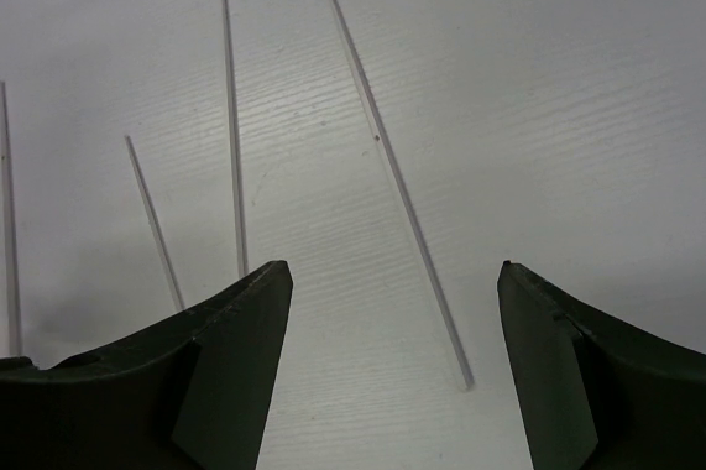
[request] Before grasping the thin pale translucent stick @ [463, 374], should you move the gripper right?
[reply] yes
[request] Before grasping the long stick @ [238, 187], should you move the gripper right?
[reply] no
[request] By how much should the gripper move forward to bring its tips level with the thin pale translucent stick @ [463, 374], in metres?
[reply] Looks like 0.023 metres.
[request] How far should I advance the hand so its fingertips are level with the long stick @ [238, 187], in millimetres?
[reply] 114 millimetres in the pointing direction.
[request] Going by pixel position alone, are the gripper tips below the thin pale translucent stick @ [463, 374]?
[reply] No.
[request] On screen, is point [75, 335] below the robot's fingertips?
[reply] Yes.
